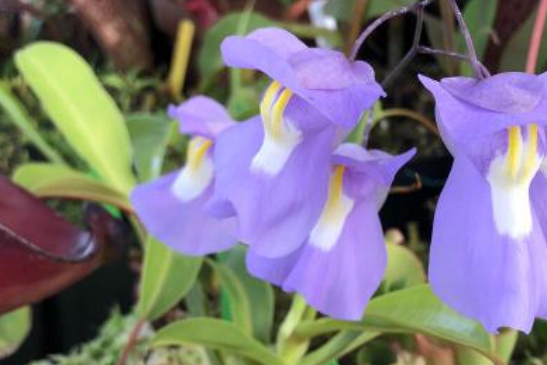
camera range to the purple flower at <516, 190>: 42.3 cm
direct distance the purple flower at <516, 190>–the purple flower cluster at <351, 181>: 6.4 cm
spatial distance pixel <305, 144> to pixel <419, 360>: 21.4 cm
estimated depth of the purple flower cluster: 46.1 cm
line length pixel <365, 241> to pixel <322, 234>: 1.6 cm
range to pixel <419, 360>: 62.8 cm
